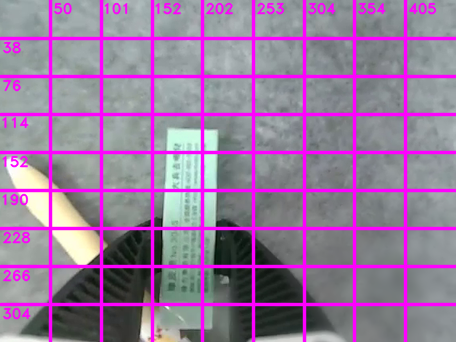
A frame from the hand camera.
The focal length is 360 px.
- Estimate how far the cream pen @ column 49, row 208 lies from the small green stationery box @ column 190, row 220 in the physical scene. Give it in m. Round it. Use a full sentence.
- As the crow flies, the small green stationery box @ column 190, row 220 to the cream pen @ column 49, row 208 is 0.05 m.
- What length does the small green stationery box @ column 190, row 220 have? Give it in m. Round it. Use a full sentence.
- A ruler laid along the small green stationery box @ column 190, row 220 would read about 0.06 m.
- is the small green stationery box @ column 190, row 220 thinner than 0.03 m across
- yes
